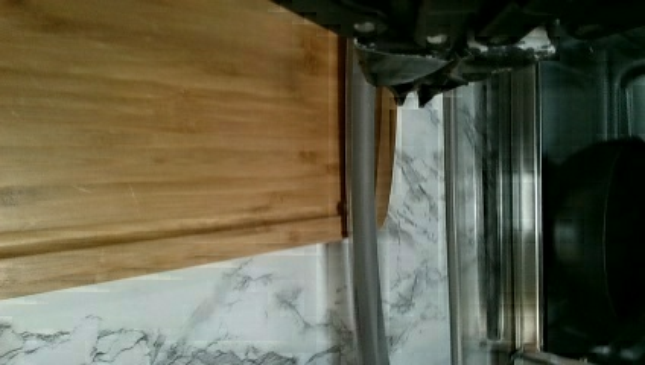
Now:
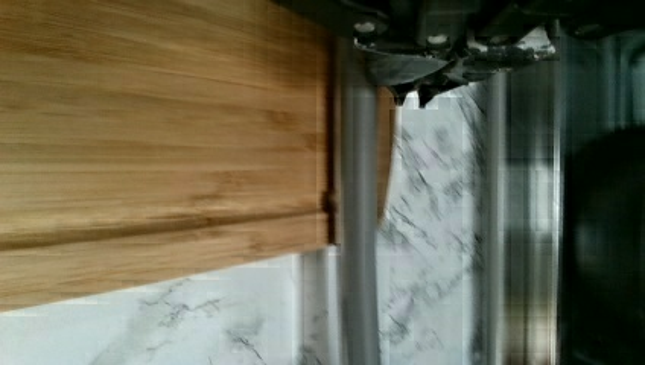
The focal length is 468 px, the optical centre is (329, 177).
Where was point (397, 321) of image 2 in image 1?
[404, 297]
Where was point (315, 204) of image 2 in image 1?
[333, 210]
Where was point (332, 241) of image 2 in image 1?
[346, 234]
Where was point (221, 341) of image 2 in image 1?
[273, 302]
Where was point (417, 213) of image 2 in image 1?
[418, 216]
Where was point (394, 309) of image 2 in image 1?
[401, 287]
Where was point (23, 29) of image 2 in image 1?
[165, 121]
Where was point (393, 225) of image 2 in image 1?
[397, 225]
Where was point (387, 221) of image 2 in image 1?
[391, 221]
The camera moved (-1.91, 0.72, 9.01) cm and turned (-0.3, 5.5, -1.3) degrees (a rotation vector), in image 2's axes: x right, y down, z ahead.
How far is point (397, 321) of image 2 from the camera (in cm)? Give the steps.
Same point in image 1: (404, 297)
Lens distortion: small
With the camera's turn undone = (404, 297) rotated by (0.3, -5.5, 1.3) degrees = (356, 294)
Disparity in x = 356 - 397 = -41 px
Pixels from centre = 356 - 329 = 27 px
Depth = (focal length × move right - pixels from centre × move ahead) / disparity = (468 × (-1.91) - 27 × 9.01) / (-41) = (-893.88 - 243.27) / (-41) = -1137.15 / (-41) = 27.7 cm
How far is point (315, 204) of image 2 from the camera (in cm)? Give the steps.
Same point in image 1: (333, 210)
Lens distortion: small
With the camera's turn undone = (333, 210) rotated by (0.3, -5.5, 1.3) degrees = (287, 207)
Disparity in x = 287 - 315 = -28 px
Pixels from centre = 287 - 329 = -42 px
Depth = (focal length × move right - pixels from centre × move ahead) / disparity = (468 × (-1.91) - (-42) × 9.01) / (-28) = (-893.88 - (-378.42)) / (-28) = -515.46 / (-28) = 18.4 cm
